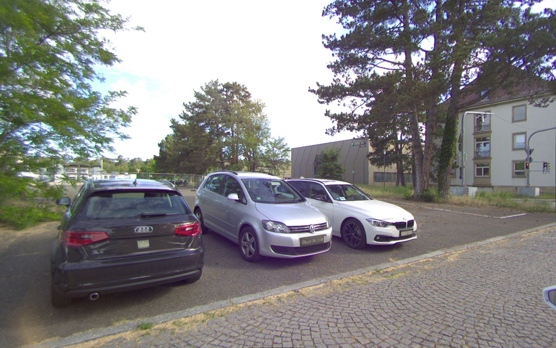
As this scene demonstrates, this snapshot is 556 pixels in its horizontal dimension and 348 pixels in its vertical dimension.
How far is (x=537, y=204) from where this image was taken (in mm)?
14065

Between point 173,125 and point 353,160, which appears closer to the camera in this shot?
point 173,125

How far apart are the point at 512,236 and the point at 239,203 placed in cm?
803

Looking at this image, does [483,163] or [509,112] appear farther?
[483,163]

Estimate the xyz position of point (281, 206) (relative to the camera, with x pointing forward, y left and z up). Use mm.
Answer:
(5340, -25, -554)

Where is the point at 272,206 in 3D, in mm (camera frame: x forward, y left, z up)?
(5281, 134, -541)

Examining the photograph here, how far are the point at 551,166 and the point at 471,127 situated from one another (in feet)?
34.0

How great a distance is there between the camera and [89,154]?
9.78 meters

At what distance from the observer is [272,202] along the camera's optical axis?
17.9ft

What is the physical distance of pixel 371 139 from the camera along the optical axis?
49052 millimetres

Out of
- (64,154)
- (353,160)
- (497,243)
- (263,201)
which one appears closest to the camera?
(263,201)

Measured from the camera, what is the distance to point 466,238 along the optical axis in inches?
301

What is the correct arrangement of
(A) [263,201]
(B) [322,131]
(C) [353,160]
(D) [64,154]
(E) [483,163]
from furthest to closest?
(C) [353,160] > (E) [483,163] > (B) [322,131] > (D) [64,154] > (A) [263,201]

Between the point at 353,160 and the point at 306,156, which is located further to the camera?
the point at 306,156

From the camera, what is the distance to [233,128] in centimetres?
5166

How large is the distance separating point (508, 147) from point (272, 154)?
32.2m

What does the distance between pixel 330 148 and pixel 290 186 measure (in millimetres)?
44176

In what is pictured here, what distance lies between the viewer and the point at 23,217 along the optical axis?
709cm

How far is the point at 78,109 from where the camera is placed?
846cm

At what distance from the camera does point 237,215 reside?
555 cm

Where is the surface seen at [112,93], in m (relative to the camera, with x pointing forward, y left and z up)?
(8.34, 4.89, 2.31)

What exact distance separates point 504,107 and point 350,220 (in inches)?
1724

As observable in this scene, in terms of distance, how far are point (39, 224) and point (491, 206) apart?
18.6 m
